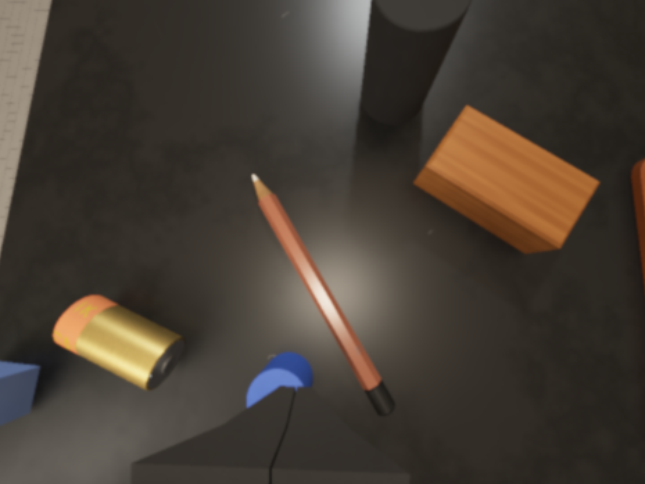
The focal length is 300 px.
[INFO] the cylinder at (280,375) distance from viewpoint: 0.128 metres
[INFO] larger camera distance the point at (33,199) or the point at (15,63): the point at (15,63)
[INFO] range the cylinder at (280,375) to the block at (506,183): 0.130 metres
